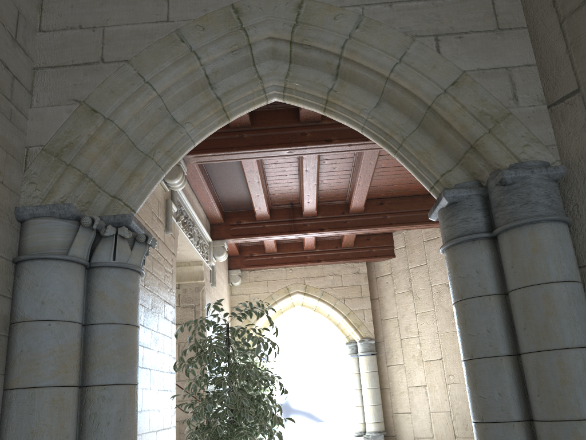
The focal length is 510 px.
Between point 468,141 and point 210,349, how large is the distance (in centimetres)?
185

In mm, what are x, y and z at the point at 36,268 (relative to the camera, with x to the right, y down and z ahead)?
(-949, 94, 1875)

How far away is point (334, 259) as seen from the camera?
25.5 feet

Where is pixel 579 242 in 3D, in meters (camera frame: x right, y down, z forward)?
(1.10, -0.01, 1.95)

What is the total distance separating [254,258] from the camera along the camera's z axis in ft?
25.6

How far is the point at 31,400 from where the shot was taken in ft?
5.71

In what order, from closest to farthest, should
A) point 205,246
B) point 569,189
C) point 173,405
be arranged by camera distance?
point 569,189
point 173,405
point 205,246

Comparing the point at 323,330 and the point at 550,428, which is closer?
the point at 550,428

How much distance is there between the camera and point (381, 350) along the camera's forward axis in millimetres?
7657

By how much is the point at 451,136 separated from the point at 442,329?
5328 millimetres

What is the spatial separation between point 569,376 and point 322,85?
1529 millimetres

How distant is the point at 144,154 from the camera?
2.22 metres

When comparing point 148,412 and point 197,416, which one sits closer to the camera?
point 197,416

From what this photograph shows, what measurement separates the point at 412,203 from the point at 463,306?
452cm

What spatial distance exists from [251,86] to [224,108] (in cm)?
16

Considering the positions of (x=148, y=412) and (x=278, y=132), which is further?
(x=278, y=132)

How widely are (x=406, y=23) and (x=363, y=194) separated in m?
3.66

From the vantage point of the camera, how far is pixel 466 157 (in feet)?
6.88

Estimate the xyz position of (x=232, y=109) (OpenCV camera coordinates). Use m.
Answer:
(-0.28, -0.61, 2.32)

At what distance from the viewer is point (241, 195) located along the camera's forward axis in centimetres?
599

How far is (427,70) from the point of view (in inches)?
83.3

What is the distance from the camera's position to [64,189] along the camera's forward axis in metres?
2.01

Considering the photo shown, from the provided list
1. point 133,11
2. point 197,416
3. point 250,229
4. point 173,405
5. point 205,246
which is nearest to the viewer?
point 133,11
